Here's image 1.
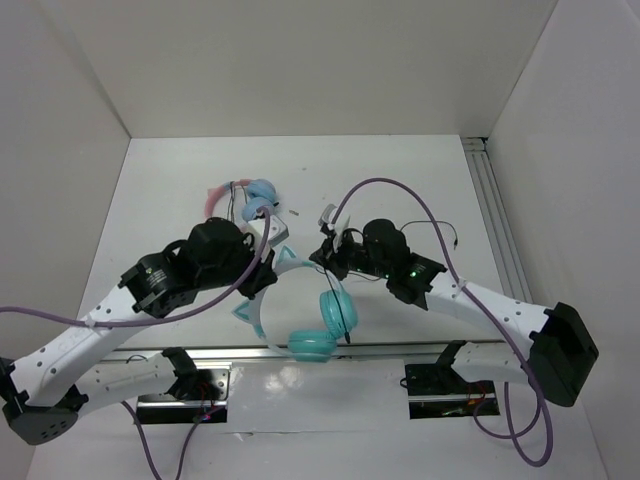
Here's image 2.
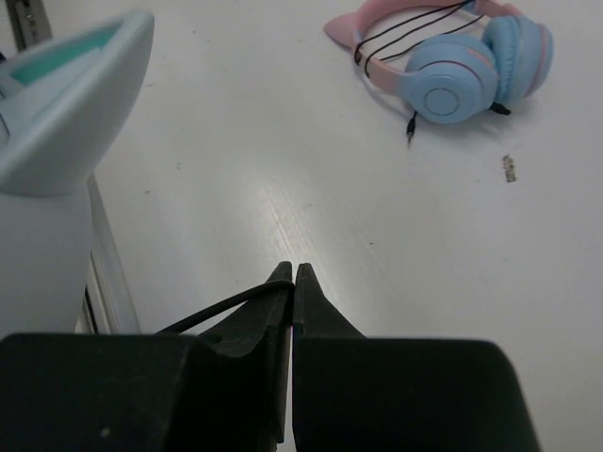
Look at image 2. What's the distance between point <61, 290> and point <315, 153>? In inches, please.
12.4

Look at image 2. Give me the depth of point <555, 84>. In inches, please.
16.0

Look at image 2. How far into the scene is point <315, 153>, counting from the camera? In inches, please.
15.1

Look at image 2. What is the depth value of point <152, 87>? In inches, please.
16.6

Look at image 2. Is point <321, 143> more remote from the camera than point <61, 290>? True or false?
true

